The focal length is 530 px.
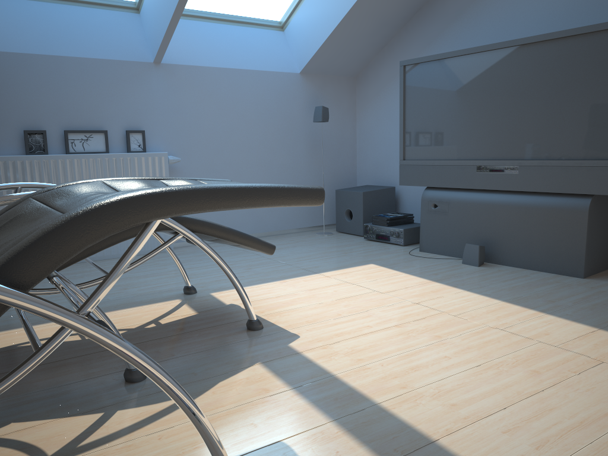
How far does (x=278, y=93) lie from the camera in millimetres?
4827

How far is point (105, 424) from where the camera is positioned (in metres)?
1.56

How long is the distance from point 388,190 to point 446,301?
89.4 inches

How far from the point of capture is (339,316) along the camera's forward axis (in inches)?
98.6

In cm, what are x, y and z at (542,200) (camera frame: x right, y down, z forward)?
(148, -17, 327)

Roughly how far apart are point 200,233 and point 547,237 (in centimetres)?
219

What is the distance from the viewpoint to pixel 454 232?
377 cm

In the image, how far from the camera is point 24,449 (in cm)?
143

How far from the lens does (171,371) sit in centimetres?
192

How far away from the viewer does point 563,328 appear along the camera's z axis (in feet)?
7.47

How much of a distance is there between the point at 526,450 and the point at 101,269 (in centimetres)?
166

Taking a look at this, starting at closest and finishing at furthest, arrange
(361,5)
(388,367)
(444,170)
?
(388,367), (444,170), (361,5)

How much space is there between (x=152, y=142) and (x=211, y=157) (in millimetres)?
516

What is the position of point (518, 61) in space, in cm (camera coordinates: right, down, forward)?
(135, -105, 332)

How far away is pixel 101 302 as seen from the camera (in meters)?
2.84

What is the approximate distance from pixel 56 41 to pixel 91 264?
234 cm

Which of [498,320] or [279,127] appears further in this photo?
[279,127]

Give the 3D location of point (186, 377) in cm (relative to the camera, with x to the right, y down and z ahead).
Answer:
(-42, 53, 186)

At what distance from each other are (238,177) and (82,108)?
1394 mm

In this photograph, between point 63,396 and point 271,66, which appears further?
point 271,66

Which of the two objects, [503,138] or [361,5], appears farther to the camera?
[361,5]

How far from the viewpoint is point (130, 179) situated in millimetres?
1638

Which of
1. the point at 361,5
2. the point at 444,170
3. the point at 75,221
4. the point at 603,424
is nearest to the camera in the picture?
the point at 75,221
